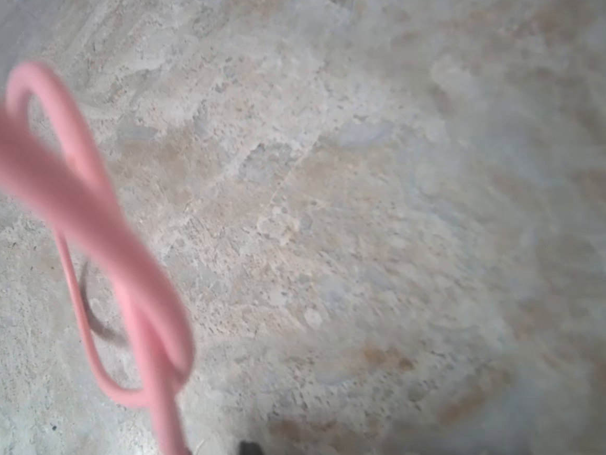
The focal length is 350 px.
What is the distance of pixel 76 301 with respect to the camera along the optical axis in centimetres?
13.0

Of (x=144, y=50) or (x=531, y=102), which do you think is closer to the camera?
(x=531, y=102)

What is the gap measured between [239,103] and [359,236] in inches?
2.73

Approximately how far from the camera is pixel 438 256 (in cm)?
10.9

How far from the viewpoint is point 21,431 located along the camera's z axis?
0.119 metres

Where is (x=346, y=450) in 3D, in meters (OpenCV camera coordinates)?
(0.011, 0.057, 0.097)

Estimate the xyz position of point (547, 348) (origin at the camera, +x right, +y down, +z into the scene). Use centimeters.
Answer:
(5.5, 2.7, 9.7)

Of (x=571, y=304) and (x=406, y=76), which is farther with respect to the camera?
(x=406, y=76)

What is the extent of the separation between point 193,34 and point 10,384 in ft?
0.555

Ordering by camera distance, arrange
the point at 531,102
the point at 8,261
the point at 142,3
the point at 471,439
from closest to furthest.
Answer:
1. the point at 471,439
2. the point at 531,102
3. the point at 8,261
4. the point at 142,3

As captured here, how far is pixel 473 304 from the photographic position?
103 mm

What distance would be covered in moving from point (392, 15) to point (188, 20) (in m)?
0.089

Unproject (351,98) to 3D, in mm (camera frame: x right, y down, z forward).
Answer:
(14, -39, 130)

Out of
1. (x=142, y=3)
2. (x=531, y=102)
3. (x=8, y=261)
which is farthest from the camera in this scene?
(x=142, y=3)

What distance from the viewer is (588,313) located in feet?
0.322

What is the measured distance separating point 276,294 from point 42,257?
0.118 m

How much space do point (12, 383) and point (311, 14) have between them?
19.1 cm

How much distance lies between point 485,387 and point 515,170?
5.3cm

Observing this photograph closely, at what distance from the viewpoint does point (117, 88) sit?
0.164m

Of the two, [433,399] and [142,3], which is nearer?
[433,399]

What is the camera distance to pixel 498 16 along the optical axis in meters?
0.127

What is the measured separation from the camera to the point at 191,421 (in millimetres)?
106

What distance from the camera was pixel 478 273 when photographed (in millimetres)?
105
